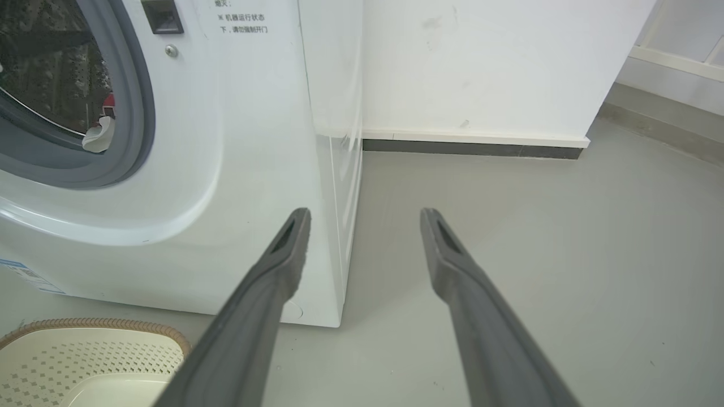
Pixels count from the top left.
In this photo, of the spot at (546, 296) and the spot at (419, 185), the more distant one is the spot at (419, 185).
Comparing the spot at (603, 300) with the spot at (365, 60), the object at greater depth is the spot at (365, 60).
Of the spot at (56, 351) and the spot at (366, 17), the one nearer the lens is the spot at (56, 351).
